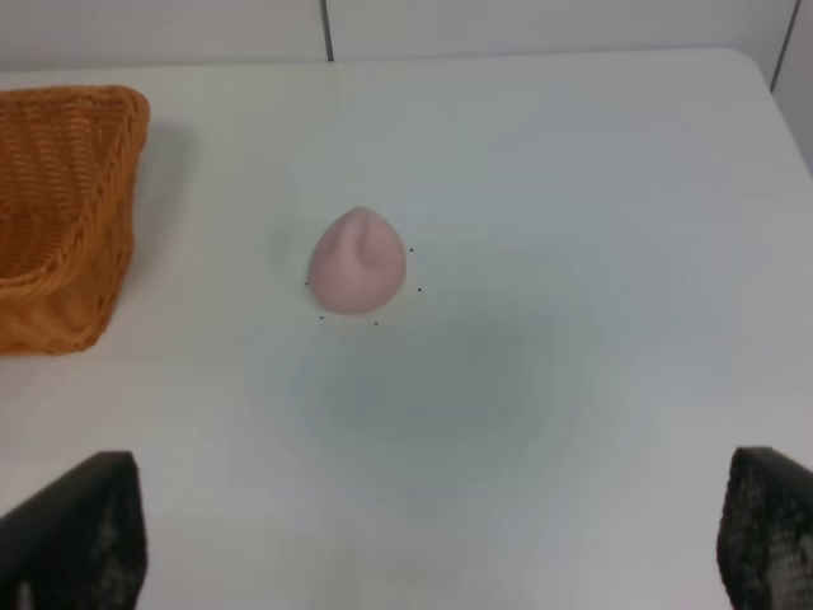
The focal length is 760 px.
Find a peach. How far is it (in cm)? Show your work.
Pixel: (358, 261)
Edges: (319, 304), (393, 229)
Size in pixels = √((393 - 319)² + (304 - 229)²) = 105 px
True size ≈ 6.8 cm
Distance = focal length · true size / size in pixels = 760 · 6.8 / 105 = 49.2 cm
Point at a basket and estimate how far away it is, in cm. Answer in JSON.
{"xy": [57, 216], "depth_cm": 55.3}
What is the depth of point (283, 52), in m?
0.702
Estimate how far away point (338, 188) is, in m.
0.576
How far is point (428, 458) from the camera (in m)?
0.418
